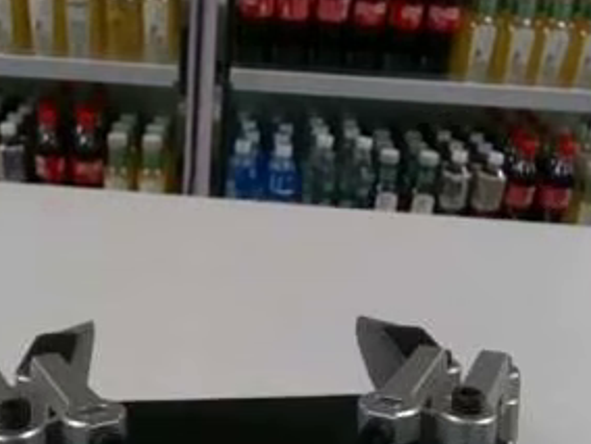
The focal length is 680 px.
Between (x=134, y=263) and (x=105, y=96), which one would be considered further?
(x=105, y=96)

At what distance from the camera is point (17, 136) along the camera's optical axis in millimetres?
1333

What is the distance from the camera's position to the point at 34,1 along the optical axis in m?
1.246

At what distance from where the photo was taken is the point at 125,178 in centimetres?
137.1

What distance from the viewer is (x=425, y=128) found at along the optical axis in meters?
1.581

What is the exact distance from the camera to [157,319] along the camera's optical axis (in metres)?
0.368

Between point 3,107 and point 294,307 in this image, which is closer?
point 294,307

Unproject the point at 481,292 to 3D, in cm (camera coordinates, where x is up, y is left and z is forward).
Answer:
(-4.5, -11.6, 44.0)

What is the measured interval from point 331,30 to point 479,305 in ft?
3.235

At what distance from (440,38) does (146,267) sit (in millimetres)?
1061

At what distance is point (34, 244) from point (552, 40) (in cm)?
116.9

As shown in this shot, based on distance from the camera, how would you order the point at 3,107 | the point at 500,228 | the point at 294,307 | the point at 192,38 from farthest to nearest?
the point at 3,107 → the point at 192,38 → the point at 500,228 → the point at 294,307

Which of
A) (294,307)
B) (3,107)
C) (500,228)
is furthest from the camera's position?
(3,107)

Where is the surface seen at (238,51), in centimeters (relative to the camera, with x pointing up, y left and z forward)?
(32.6, 11.3, 130.3)

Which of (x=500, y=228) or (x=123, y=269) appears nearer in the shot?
(x=123, y=269)

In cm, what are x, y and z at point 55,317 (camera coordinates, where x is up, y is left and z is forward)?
(-5.1, 13.0, 35.6)

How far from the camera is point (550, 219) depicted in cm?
144.6

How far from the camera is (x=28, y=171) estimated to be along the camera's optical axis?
1358 mm

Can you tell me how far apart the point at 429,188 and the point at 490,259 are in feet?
3.088

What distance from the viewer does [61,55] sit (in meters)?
1.287

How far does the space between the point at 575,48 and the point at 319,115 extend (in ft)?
1.732

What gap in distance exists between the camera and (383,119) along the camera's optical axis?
5.156 ft

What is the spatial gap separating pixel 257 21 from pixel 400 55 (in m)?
0.289
